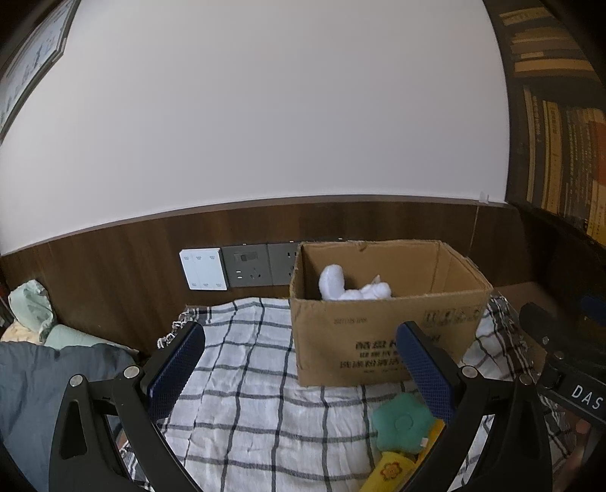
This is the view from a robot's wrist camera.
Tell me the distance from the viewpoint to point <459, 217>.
About 0.365 m.
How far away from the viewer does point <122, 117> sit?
0.324 m or so.
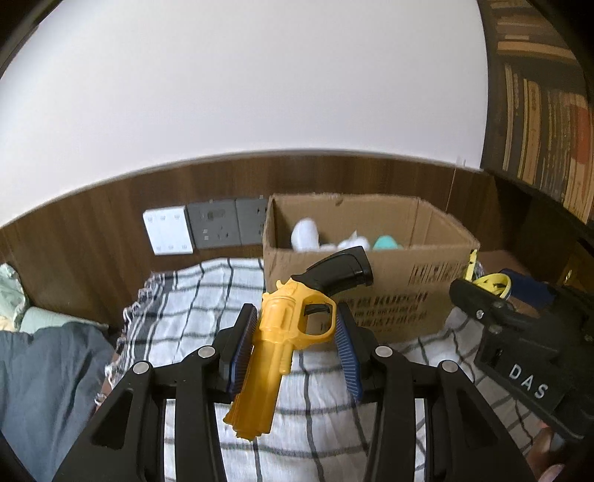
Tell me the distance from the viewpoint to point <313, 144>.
About 0.355 m.
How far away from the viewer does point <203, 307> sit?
0.321 m or so.
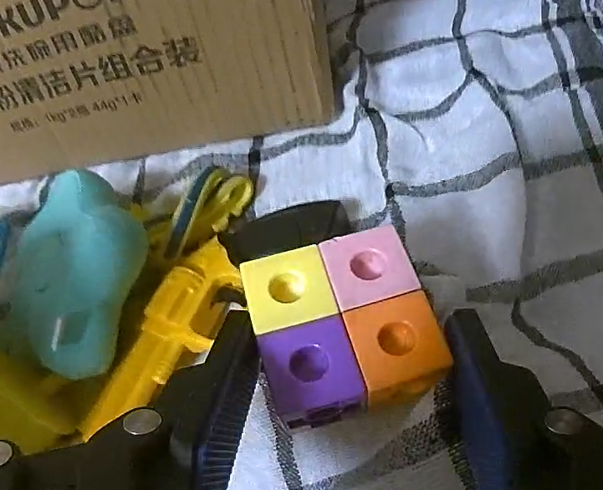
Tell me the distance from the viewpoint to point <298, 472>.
About 0.143 m.
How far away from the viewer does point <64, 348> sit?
0.150 m or so.
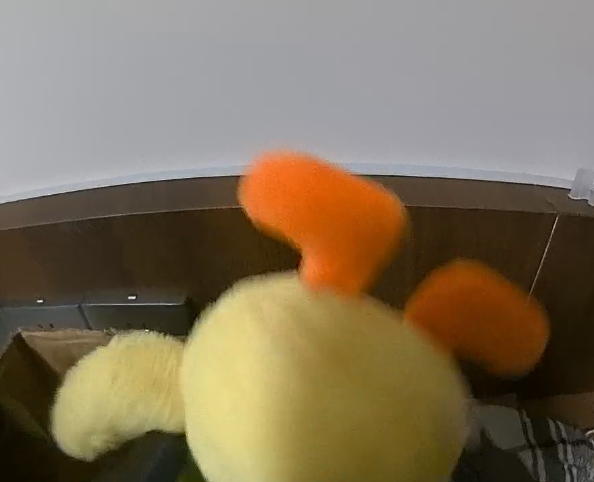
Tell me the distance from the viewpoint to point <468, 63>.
About 0.229 m.
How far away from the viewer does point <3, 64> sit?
0.219 m or so.
